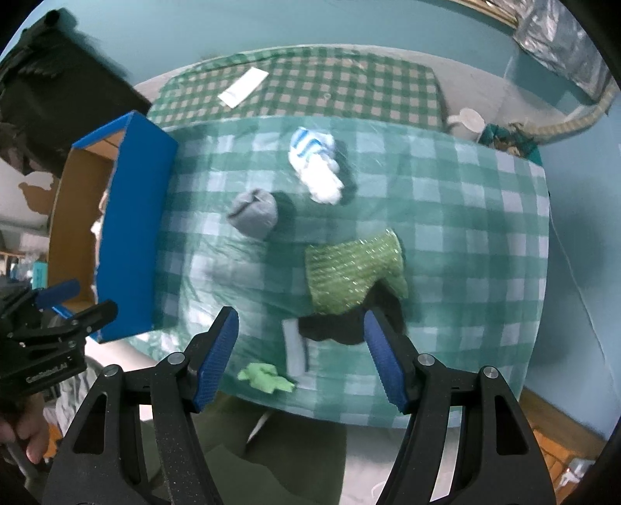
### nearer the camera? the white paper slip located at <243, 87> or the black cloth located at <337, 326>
The black cloth.

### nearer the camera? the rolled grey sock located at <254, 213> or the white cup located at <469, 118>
The rolled grey sock.

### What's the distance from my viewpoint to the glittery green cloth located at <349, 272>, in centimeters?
25.2 cm.

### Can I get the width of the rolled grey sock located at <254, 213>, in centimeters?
5.2 cm.

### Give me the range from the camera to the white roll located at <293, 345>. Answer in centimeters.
26.1 cm.

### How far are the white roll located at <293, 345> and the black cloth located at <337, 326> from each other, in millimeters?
61 mm.

